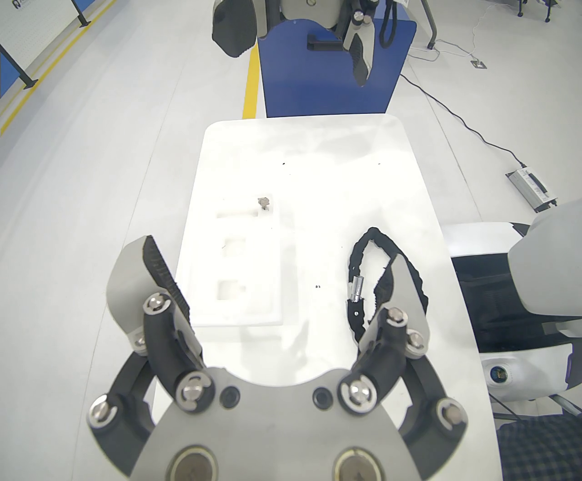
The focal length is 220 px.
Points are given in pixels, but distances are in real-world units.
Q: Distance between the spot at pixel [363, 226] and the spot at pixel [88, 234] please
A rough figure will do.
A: Around 1.5 m.
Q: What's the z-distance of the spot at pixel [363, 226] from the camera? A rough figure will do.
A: Around 0.5 m.
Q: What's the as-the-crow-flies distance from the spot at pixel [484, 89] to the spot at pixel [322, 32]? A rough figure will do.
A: Around 2.0 m.
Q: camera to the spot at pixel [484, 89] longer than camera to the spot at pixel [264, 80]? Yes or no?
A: Yes.
